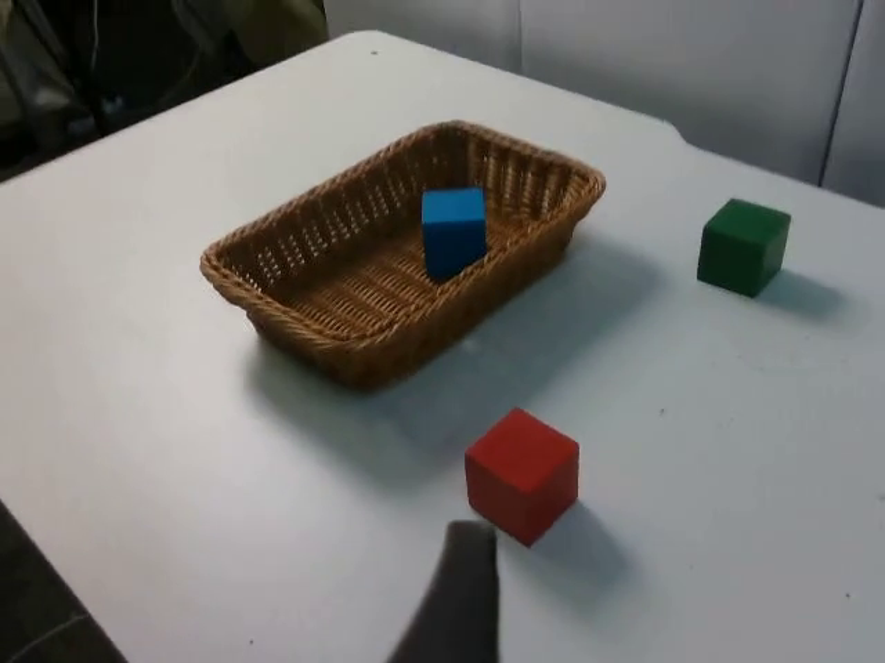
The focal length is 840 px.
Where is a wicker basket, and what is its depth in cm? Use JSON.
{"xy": [327, 276], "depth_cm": 71.2}
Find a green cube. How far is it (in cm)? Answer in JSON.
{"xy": [744, 238], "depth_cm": 63.7}
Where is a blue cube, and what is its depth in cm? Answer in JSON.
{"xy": [452, 213], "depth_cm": 66.9}
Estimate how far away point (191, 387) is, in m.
0.64
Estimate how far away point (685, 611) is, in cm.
46.5
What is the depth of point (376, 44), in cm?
111.5
